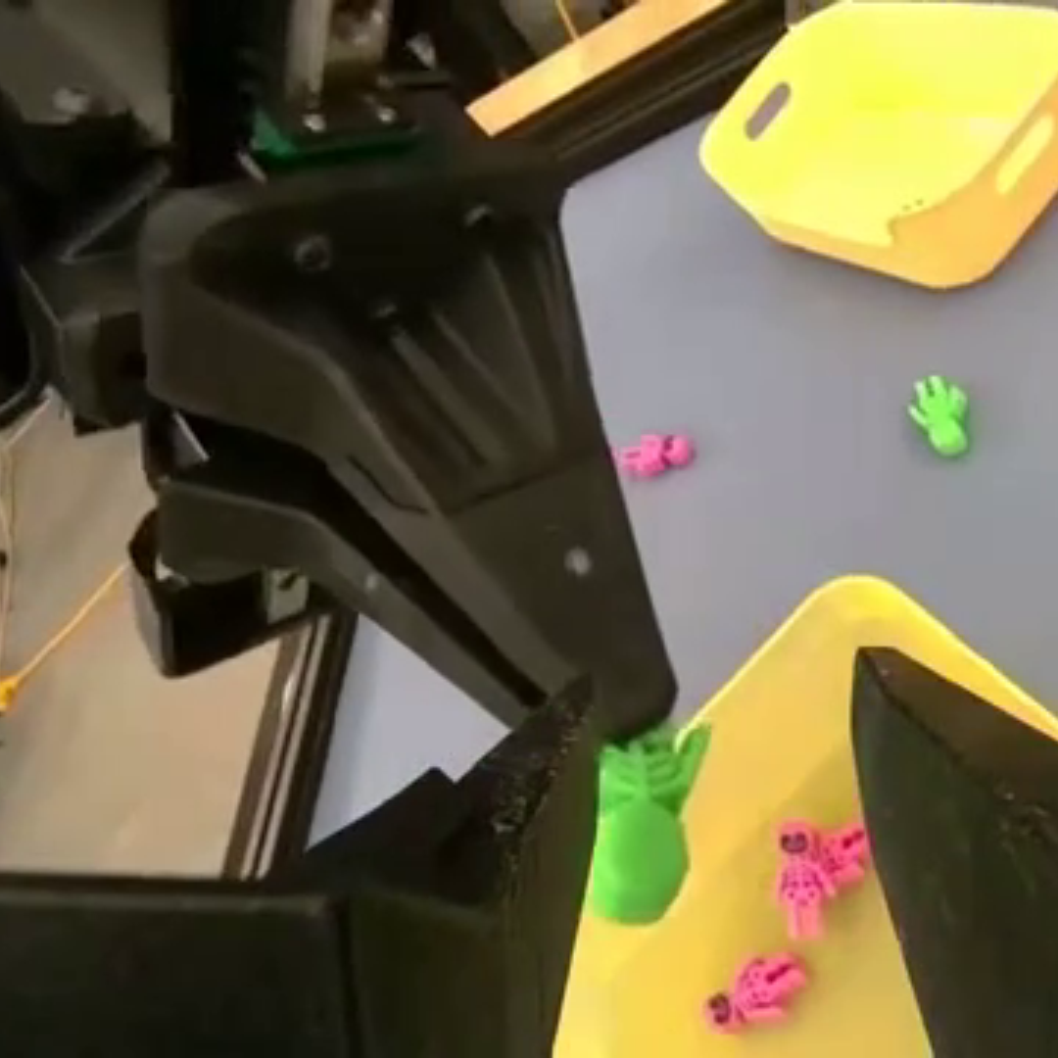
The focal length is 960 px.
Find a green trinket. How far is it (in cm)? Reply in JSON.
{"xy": [639, 824], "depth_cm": 10.8}
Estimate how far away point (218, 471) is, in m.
0.141
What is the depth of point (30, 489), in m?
3.400
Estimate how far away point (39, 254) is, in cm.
13.1
